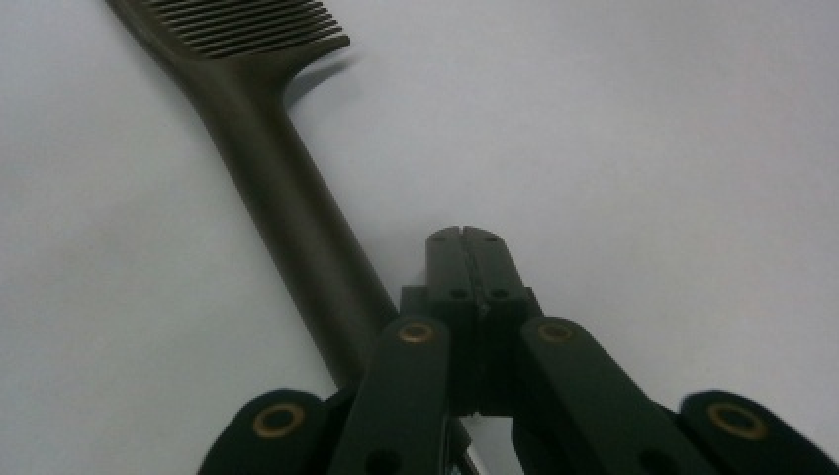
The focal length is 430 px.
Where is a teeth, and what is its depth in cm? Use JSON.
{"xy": [228, 28], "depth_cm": 10.0}
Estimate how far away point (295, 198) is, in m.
0.081
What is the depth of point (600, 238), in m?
0.128
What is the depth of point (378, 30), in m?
0.134
